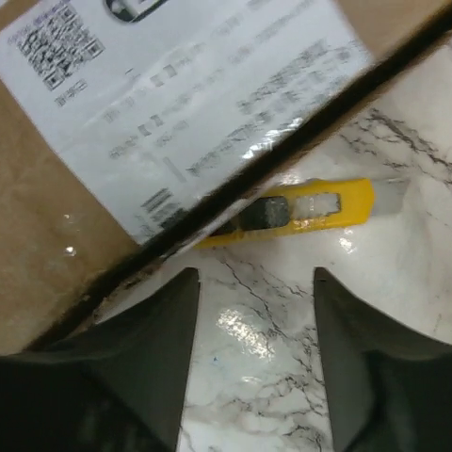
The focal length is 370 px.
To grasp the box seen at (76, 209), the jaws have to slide left.
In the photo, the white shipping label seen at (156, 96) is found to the left of the gripper.
